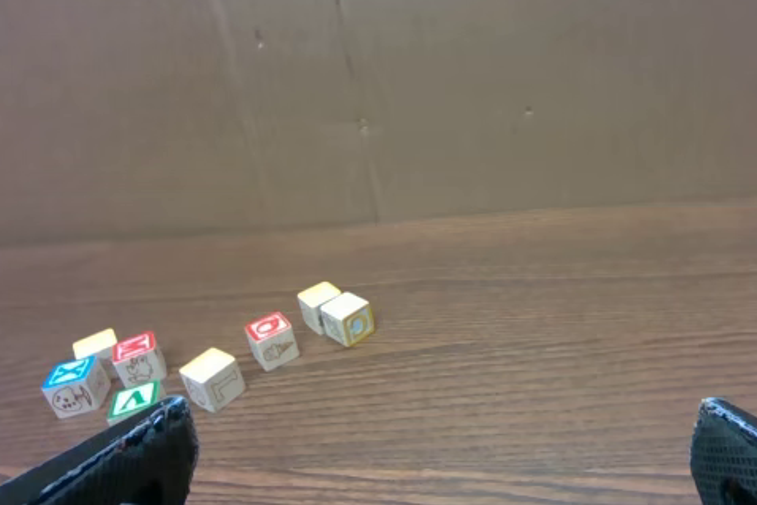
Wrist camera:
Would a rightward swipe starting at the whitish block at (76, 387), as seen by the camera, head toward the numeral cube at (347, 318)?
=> yes
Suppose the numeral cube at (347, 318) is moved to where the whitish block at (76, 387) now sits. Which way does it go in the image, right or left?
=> left
